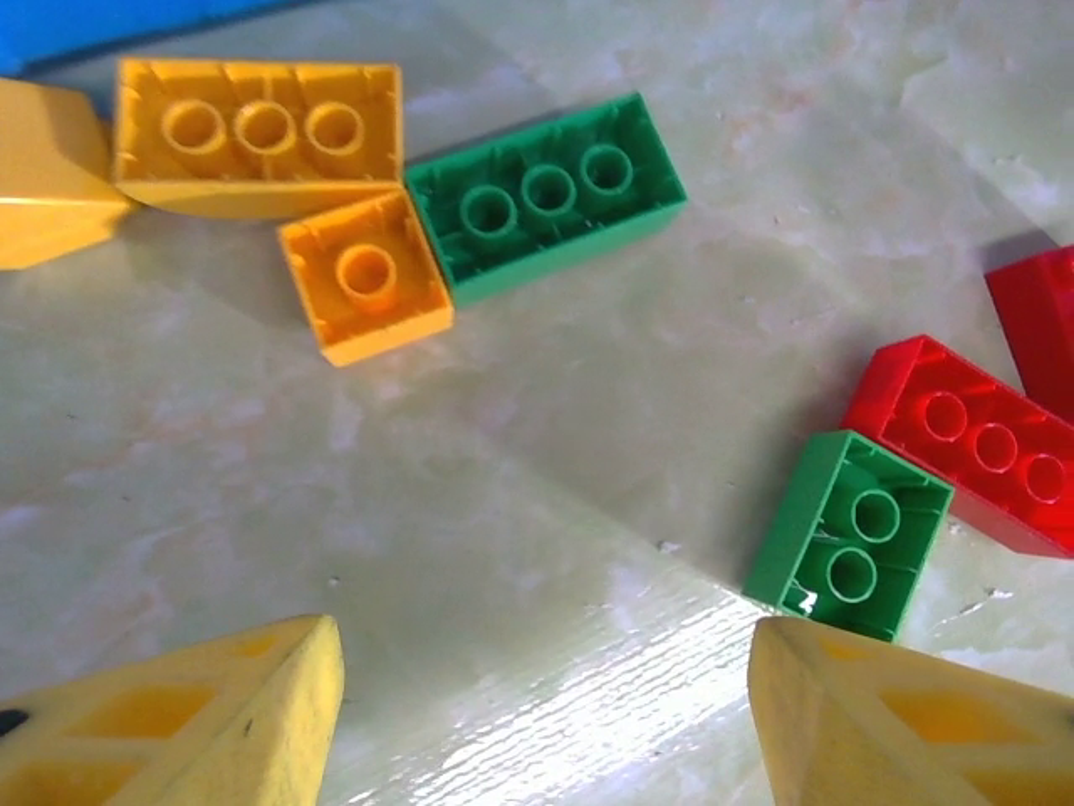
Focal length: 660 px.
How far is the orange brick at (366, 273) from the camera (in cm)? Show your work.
Actual size ≈ 3.4 cm
Endpoints: (342, 208), (393, 347)
Apparent size = sqrt((393 - 342)^2 + (347 - 208)^2) = 148 px
Distance from the camera = focal length * actual size / apparent size = 660 * 3.4 / 148 = 15.2 cm
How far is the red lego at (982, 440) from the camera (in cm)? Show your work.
Actual size ≈ 3.0 cm
Endpoints: (955, 485), (1014, 391)
Apparent size = sqrt((1014 - 955)^2 + (485 - 391)^2) = 111 px
Distance from the camera = focal length * actual size / apparent size = 660 * 3.0 / 111 = 17.8 cm
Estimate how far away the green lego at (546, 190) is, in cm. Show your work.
Actual size ≈ 3.4 cm
Endpoints: (523, 130), (573, 260)
Apparent size = sqrt((573 - 523)^2 + (260 - 130)^2) = 139 px
Distance from the camera = focal length * actual size / apparent size = 660 * 3.4 / 139 = 16.1 cm
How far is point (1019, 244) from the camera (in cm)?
20.4
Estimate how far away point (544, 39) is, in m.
0.191
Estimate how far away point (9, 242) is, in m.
0.152
